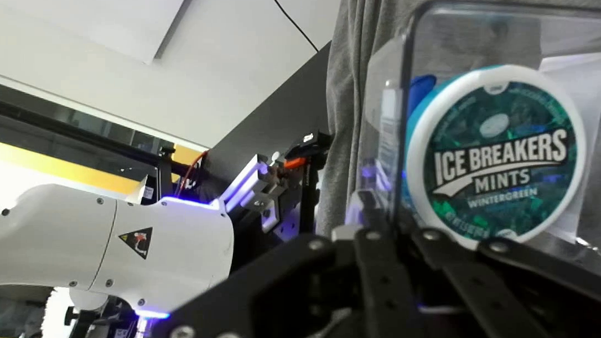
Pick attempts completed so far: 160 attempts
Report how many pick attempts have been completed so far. 160 attempts
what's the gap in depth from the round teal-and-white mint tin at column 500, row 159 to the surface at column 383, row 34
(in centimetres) 30.8 cm
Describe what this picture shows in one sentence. A wrist camera's view shows a clear plastic container holding a round tin of Ice Breakers wintergreen mints, with grey fabric behind it and a white robot arm on the left.
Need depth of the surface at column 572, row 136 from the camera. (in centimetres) 15.3 cm
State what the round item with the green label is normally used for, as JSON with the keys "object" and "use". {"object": "round mint container", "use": "holding and dispensing breath mints"}
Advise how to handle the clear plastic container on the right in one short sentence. Grip it gently by its sides and keep it level so that its contents don't spill.
